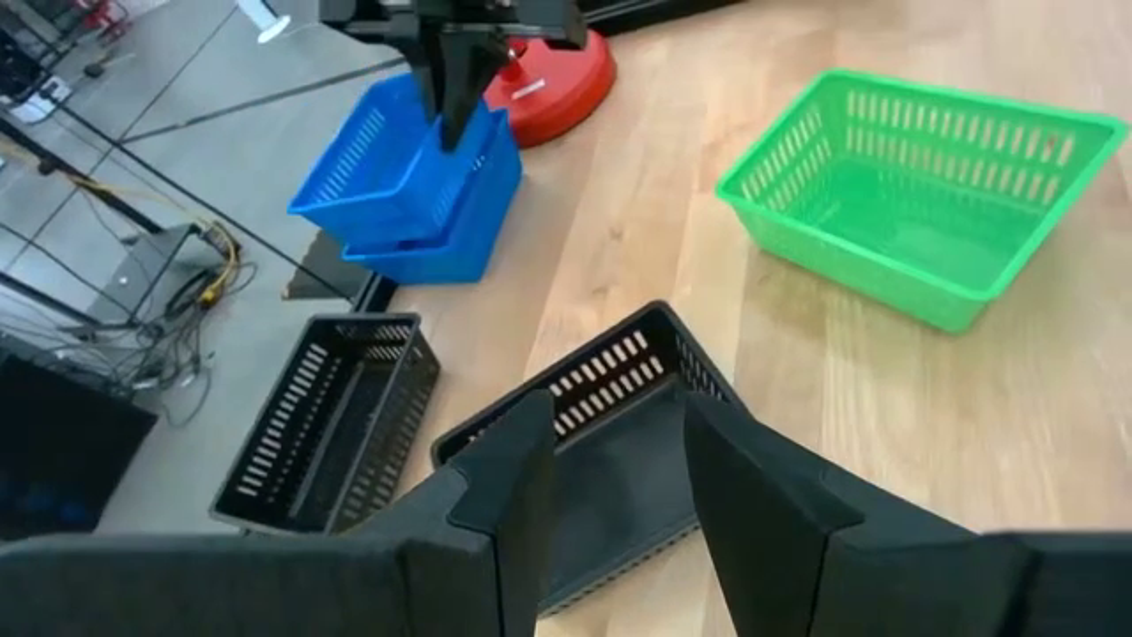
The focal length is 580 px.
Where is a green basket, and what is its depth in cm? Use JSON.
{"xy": [906, 184], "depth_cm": 34.4}
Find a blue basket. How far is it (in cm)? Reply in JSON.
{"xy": [418, 176], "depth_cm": 38.6}
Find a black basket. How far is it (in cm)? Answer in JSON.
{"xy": [315, 469], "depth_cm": 41.9}
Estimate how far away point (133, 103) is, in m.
3.85
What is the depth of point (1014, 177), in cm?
29.8
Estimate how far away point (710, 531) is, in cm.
9.4
